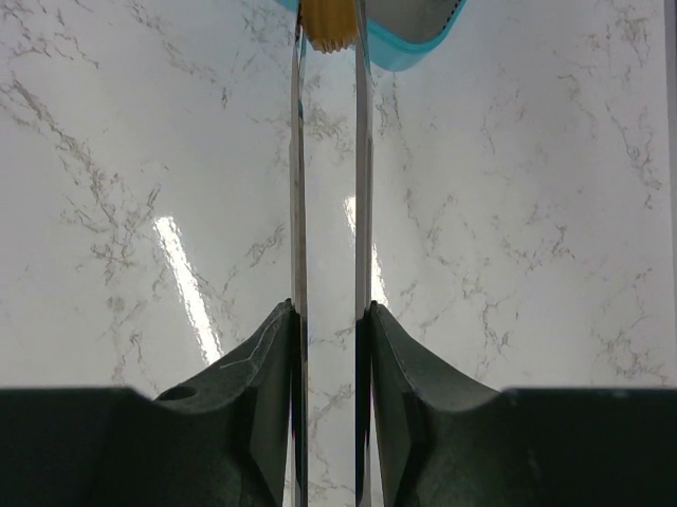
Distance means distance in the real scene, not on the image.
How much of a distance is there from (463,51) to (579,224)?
0.158 metres

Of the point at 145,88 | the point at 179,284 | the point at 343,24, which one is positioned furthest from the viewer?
the point at 179,284

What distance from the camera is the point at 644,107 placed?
0.986 feet

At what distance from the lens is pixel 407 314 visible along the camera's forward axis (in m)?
0.328

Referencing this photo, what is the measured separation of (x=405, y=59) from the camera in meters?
0.254

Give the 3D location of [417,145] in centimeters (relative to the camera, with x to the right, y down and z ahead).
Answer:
(5.8, -7.9, 29.7)

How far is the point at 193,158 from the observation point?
29.0 centimetres

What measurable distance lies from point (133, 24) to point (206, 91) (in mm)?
60

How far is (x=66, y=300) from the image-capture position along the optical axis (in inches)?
12.15

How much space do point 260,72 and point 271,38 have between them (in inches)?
0.89

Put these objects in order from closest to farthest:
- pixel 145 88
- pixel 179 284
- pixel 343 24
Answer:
pixel 343 24
pixel 145 88
pixel 179 284

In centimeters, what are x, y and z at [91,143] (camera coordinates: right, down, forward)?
(-16.9, -7.7, 28.3)

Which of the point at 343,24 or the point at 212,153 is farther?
the point at 212,153

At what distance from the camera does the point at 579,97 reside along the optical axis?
29.6cm

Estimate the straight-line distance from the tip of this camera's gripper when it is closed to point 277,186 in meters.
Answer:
0.170

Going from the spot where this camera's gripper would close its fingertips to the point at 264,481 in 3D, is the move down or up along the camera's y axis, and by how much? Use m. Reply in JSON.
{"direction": "down", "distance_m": 0.024}

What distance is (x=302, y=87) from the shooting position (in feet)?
0.911

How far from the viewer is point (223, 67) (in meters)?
0.277

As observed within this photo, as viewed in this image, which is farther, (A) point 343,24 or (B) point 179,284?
(B) point 179,284

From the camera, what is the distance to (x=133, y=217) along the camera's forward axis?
297 millimetres

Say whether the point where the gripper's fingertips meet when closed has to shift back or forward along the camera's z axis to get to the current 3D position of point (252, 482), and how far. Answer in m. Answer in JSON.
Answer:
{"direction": "back", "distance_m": 0.079}

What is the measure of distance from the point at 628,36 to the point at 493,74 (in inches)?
3.90

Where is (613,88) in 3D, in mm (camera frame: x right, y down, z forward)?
(200, -120, 296)

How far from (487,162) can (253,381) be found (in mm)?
273

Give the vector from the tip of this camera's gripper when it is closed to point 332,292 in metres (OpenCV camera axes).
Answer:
(-0.001, 0.008, 0.171)

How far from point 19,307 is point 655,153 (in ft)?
1.619
